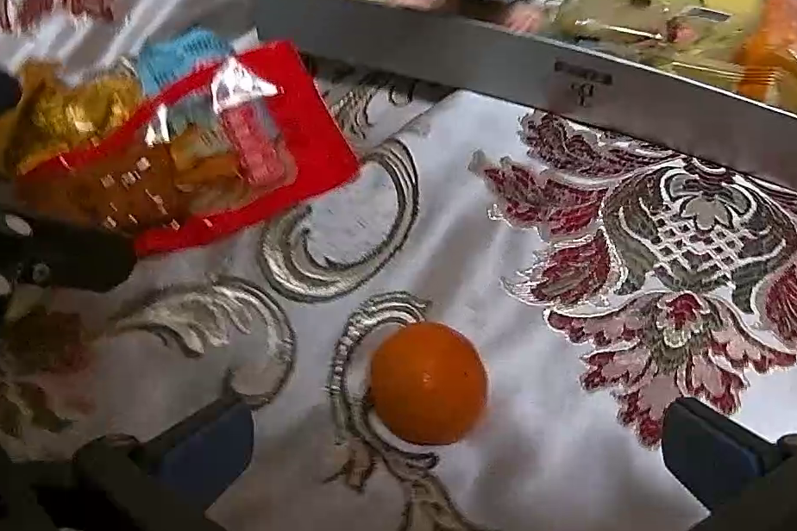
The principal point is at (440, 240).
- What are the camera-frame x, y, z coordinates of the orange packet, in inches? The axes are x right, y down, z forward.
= (5.8, -3.4, 9.4)
